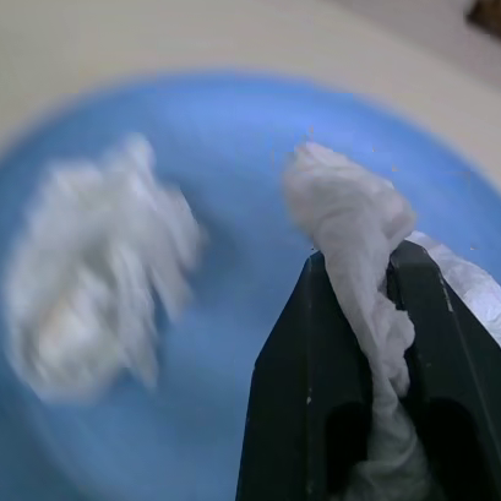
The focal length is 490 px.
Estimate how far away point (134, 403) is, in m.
0.132
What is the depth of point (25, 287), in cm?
13.4
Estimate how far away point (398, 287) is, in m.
0.072
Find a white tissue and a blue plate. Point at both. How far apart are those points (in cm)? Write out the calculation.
White tissue: pixel (81, 260), depth ≈ 13.7 cm
Blue plate: pixel (140, 456), depth ≈ 12.5 cm
Offset in the image plane ≈ 5.4 cm
Depth offset = 13.7 - 12.5 = 1.2 cm
Straight-line distance = √(offset in the image plane² + depth offset²) = √(5.4² + 1.2²) = 5.5 cm
